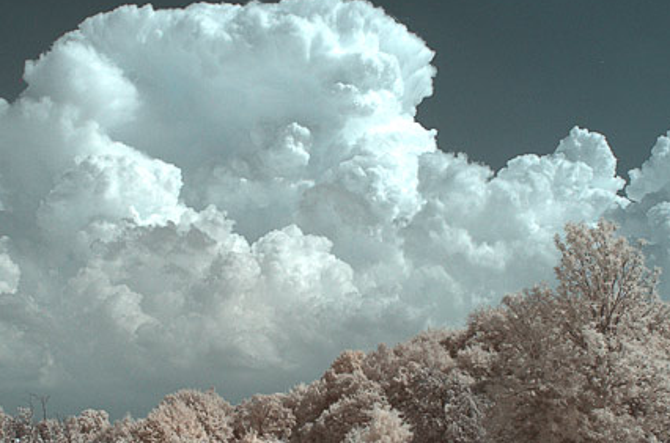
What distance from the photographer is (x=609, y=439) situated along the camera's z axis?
76.8ft

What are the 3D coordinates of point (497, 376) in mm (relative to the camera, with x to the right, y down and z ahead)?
(5477, 5382, 26678)

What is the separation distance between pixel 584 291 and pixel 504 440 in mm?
5619

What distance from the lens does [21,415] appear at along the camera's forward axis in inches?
1308

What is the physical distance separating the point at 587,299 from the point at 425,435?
68.4 feet

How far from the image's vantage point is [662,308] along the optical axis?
26.5 metres

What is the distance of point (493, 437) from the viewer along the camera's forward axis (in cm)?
2630

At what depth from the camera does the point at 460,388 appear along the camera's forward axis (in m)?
46.0

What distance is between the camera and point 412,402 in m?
46.0

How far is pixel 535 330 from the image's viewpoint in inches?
1002

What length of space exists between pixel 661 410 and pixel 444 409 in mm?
20885

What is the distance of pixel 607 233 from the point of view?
26310mm

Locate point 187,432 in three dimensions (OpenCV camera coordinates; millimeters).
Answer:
(-14671, 21086, 73626)

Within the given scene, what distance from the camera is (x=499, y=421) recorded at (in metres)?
25.4

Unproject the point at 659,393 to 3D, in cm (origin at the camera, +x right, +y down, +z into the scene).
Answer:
(969, 528, 2401)
